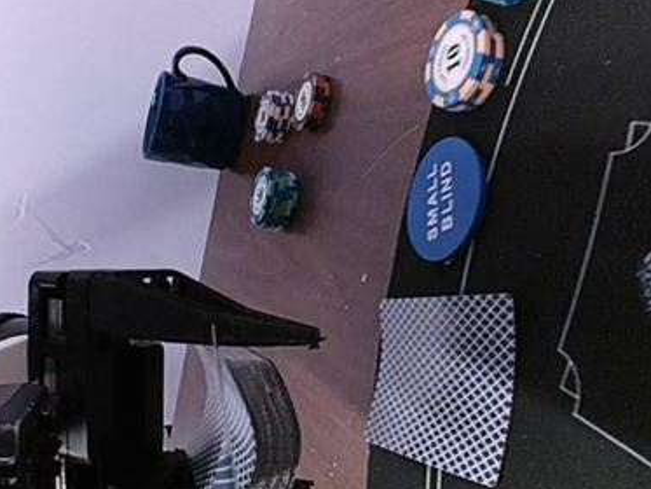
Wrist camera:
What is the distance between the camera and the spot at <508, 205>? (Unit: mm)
196 millimeters

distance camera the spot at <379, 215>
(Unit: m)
0.285 meters

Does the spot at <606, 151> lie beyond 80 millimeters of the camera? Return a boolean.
true

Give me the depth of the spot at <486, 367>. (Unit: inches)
7.5 inches

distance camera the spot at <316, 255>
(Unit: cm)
34.8 centimeters

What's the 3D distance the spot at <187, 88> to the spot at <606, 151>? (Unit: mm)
443 millimeters

